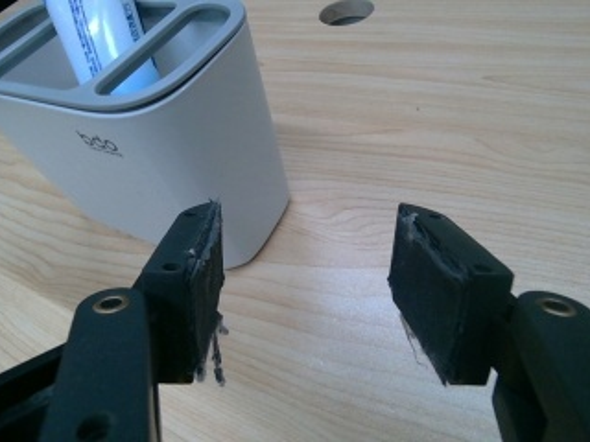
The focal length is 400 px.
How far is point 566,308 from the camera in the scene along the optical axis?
0.226ft

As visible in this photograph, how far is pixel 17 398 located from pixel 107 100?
0.10 metres

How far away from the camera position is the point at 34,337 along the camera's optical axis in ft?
0.71

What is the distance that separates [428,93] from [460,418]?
20.5 cm

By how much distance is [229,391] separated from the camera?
0.593 feet

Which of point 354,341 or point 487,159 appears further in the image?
point 487,159

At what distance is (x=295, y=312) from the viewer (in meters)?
0.20

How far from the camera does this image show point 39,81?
0.19 metres

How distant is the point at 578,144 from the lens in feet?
0.75

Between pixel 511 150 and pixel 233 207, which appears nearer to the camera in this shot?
pixel 233 207

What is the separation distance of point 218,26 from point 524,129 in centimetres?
18.5

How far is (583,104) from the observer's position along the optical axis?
0.803 ft

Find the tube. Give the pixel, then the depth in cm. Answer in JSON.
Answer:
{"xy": [102, 41], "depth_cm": 17.5}

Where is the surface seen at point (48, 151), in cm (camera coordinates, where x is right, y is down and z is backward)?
(-11.8, -3.3, -18.6)

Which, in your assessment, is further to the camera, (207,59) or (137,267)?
(137,267)

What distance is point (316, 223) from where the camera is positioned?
0.749 ft

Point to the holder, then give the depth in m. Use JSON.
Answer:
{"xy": [135, 139], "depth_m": 0.139}

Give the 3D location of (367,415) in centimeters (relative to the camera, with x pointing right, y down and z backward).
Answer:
(3.0, 8.0, -16.5)

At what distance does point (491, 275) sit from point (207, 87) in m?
0.11
